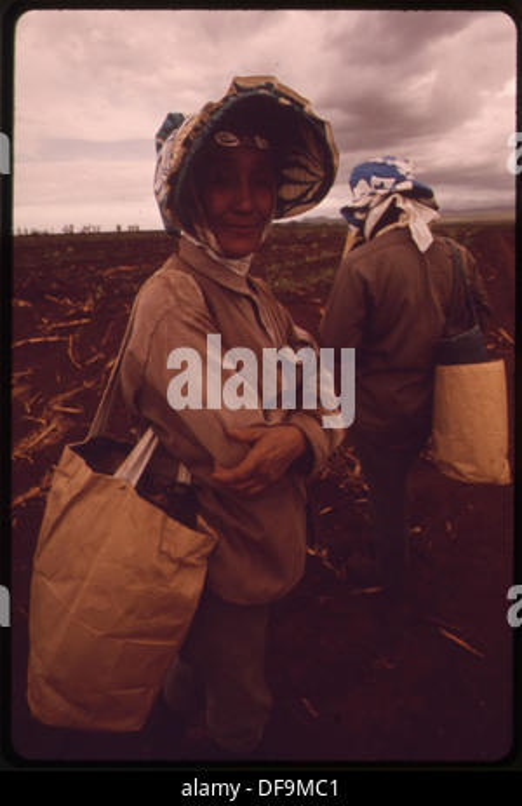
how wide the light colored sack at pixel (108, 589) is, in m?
0.293 m

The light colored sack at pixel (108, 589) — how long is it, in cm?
64.7 cm

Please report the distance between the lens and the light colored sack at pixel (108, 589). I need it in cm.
111.1 cm

